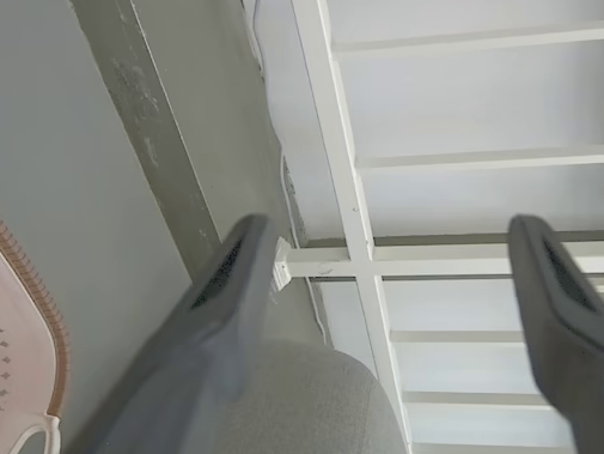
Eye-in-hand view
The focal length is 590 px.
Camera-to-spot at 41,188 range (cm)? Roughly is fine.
Approximately 66 cm.
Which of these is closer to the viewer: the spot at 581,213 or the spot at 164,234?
The spot at 164,234.
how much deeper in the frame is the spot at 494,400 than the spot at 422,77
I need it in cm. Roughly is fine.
Approximately 17 cm.
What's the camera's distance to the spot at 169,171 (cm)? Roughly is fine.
Approximately 83 cm.
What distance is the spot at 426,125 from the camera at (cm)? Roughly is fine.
Approximately 109 cm.
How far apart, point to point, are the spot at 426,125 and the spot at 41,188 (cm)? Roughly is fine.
Approximately 68 cm.
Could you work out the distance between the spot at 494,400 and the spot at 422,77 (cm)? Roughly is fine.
Approximately 68 cm.
